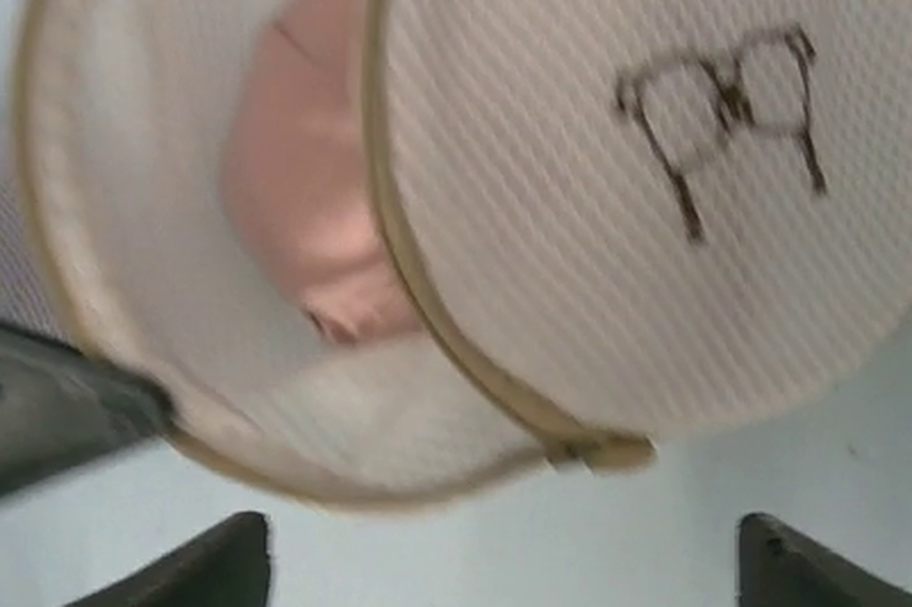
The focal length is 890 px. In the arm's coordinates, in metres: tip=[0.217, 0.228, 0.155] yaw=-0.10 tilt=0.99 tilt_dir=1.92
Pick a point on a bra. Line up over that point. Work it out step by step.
Bra: pixel (305, 180)
Spot straight below the gripper: (770, 477)
Offset right in the picture ≈ -0.073 m
Offset up in the picture ≈ 0.076 m
Picture right, in the arm's axes = (cos(yaw), sin(yaw)) = (cos(-0.10), sin(-0.10)) = (0.995, -0.100)
Picture up, in the arm's axes = (-sin(yaw), cos(yaw)) = (0.100, 0.995)
Move = offset right · picture right + offset up · picture up = -0.073 · (0.995, -0.100) + 0.076 · (0.100, 0.995) = (-0.065, 0.083) m
Target = tip + move = (0.217, 0.228) + (-0.065, 0.083) = (0.152, 0.311) m
Distance to move = √((-0.065)² + 0.083²) = 0.105 m
Already lined up (within 0.02 m)? 0.105 ≥ 0.02, so no
